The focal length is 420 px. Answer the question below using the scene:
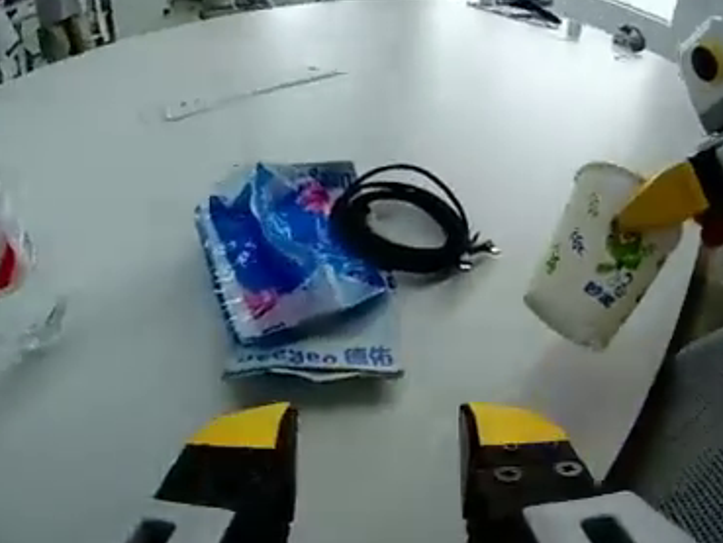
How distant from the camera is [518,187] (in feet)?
1.306

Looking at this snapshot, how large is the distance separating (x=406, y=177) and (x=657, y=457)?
32.8 centimetres

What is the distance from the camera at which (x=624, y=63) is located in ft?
3.111

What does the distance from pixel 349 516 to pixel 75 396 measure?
0.594 feet

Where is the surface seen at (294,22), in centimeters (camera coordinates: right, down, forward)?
(-16.9, -59.7, 86.1)

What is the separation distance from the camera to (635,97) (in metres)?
0.697

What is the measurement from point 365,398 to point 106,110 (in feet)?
1.797

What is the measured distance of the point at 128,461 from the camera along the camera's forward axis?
18.9cm

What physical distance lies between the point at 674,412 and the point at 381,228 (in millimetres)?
272

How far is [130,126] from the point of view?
1.486 feet

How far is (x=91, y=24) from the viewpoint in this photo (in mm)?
2080

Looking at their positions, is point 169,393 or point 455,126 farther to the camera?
point 455,126

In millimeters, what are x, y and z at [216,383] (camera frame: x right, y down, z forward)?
(-87, 69, 233)

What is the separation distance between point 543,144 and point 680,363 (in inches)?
13.19

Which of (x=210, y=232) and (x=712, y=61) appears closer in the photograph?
(x=712, y=61)

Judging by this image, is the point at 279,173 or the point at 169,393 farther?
the point at 279,173

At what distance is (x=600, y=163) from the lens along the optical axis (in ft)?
0.595

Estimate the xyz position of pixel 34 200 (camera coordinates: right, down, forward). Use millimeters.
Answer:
(-356, -64, 339)

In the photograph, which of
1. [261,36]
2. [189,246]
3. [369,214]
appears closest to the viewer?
[189,246]

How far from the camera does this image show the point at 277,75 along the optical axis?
58.1 cm

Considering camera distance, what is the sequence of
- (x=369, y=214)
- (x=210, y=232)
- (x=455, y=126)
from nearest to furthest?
(x=210, y=232) → (x=369, y=214) → (x=455, y=126)

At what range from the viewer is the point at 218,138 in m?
0.434

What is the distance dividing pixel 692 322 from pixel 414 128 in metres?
0.381
